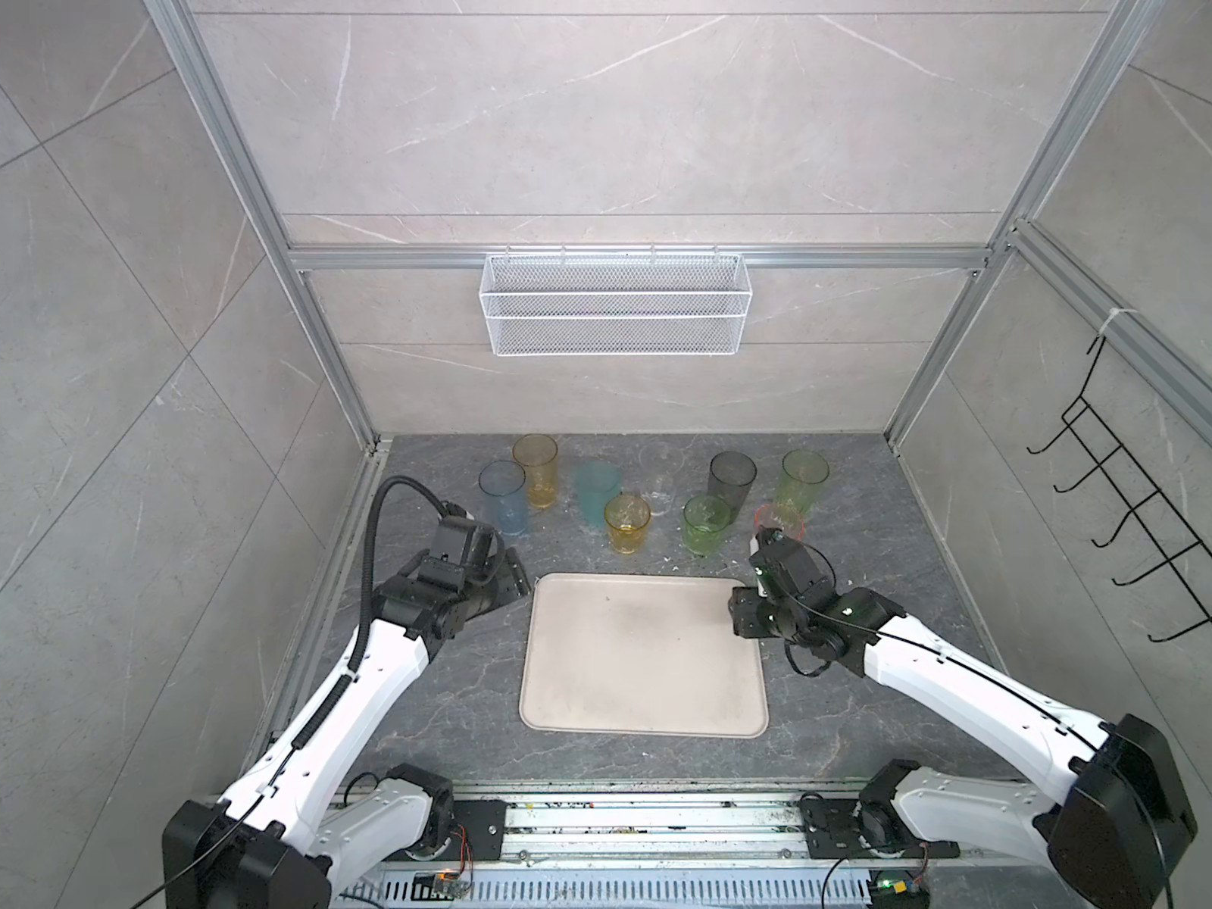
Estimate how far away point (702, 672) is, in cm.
89.3
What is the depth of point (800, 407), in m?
1.22
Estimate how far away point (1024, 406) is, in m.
0.92
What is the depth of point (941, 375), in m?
1.12
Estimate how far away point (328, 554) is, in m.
1.09
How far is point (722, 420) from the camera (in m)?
1.25
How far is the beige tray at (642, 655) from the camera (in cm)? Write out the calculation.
Real size ≈ 39.3 cm
Opposite edges: (523, 655), (760, 655)
Size in the image = 760 - 523 = 237 px
Focal length ≈ 550 px
Depth = focal length · real size / size in the image = 550 · 39.3 / 237 = 91.2 cm
